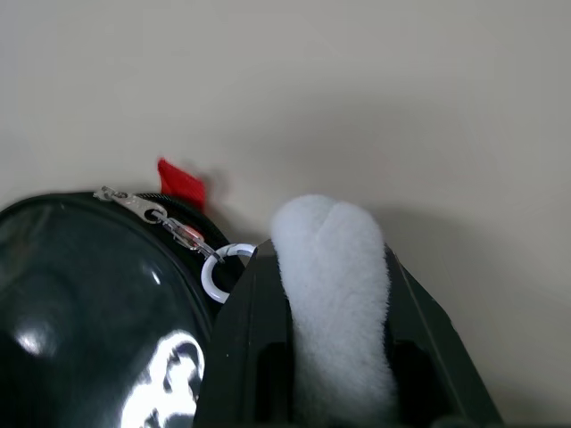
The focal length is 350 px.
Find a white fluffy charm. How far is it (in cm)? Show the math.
Pixel: (330, 258)
Opposite edges: (293, 318), (388, 304)
Size in the image = sqrt((388 - 293)^2 + (318 - 304)^2) = 96 px
Actual size ≈ 1.7 cm
Distance from the camera = focal length * actual size / size in the image = 350 * 1.7 / 96 = 6.2 cm
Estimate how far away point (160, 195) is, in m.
0.15
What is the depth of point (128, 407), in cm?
12.1
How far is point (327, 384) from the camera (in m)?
0.06
